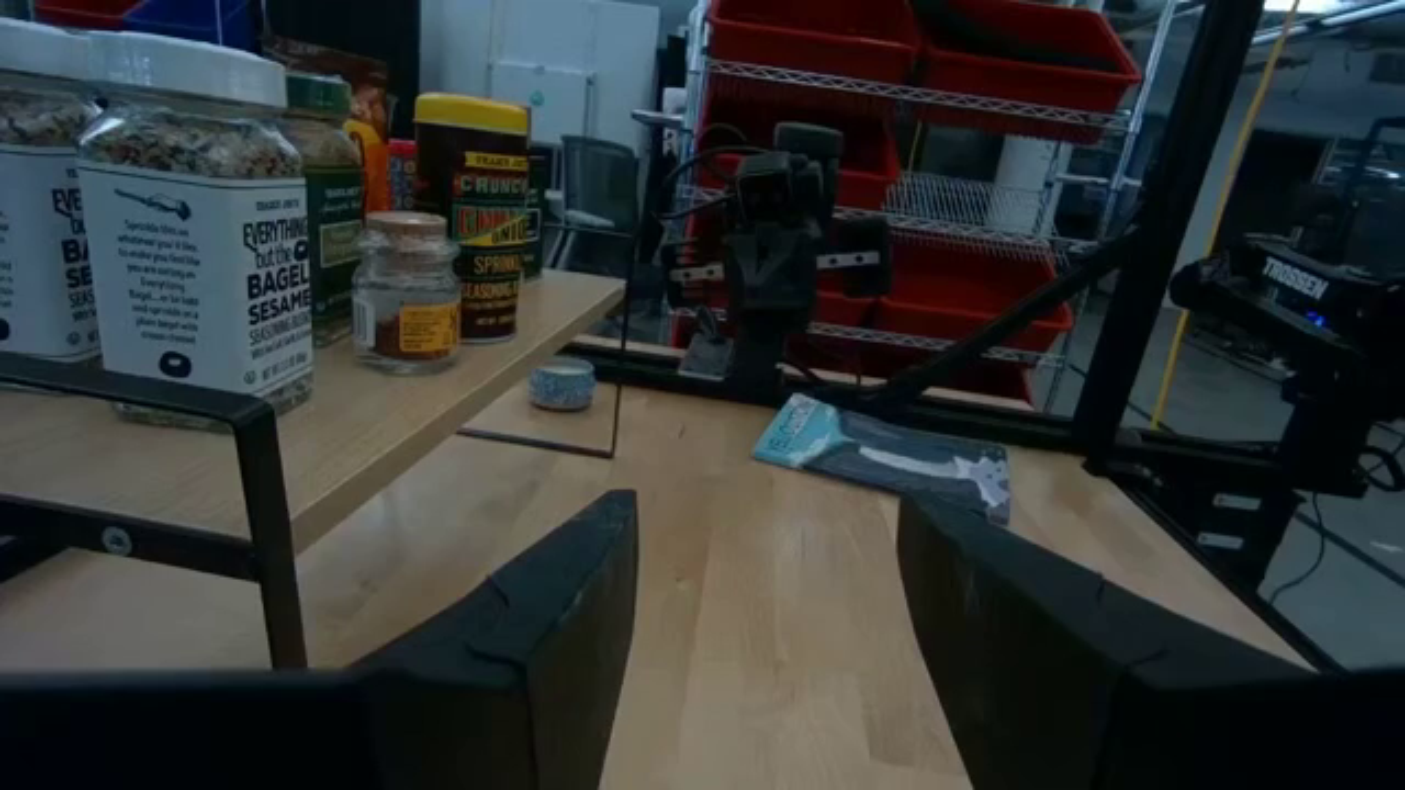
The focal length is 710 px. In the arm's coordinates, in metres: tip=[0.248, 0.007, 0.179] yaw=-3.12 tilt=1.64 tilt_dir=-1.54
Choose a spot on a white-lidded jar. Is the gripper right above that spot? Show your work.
White-lidded jar: pixel (187, 156)
Spot straight below the gripper: below the picture
Error right in the picture ~ -0.156 m
Error up in the picture ~ 0.095 m
Picture right, in the arm's axes = (cos(yaw), sin(yaw)) = (cos(-3.12), sin(-3.12)) = (-1.000, -0.022)
Picture up, in the arm's axes = (-sin(yaw), cos(yaw)) = (0.022, -1.000)
Move = error right * picture right + error up * picture up = -0.156 * (-1.000, -0.022) + 0.095 * (0.022, -1.000) = (0.158, -0.092) m
Goal = tip + move = (0.248, 0.007) + (0.158, -0.092) = (0.406, -0.085) m
Distance to move = sqrt(0.158**2 + (-0.092)**2) = 0.183 m
Lined up (within 0.02 m)? 0.183 >= 0.02, so no
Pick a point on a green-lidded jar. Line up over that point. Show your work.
Green-lidded jar: pixel (319, 95)
Spot straight below the gripper: below the picture
Error right in the picture ~ -0.176 m
Error up in the picture ~ 0.200 m
Picture right, in the arm's axes = (cos(yaw), sin(yaw)) = (cos(-3.12), sin(-3.12)) = (-1.000, -0.022)
Picture up, in the arm's axes = (-sin(yaw), cos(yaw)) = (0.022, -1.000)
Move = error right * picture right + error up * picture up = -0.176 * (-1.000, -0.022) + 0.200 * (0.022, -1.000) = (0.180, -0.196) m
Goal = tip + move = (0.248, 0.007) + (0.180, -0.196) = (0.428, -0.189) m
Distance to move = sqrt(0.180**2 + (-0.196)**2) = 0.266 m
Lined up already (within 0.02 m)? 0.266 >= 0.02, so no
